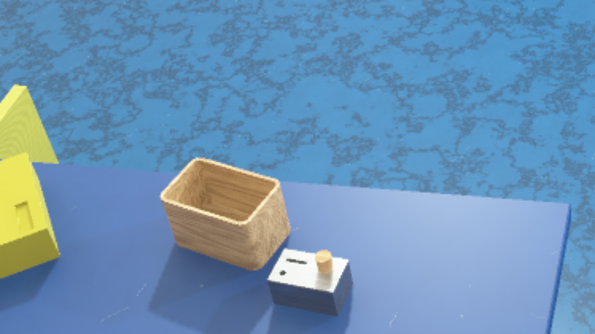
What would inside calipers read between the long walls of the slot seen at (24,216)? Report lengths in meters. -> 0.017 meters
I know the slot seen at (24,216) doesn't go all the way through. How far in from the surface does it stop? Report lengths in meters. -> 0.005 meters
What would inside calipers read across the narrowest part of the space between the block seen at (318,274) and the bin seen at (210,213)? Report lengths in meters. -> 0.035 meters
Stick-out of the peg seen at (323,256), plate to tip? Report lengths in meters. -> 0.018 meters
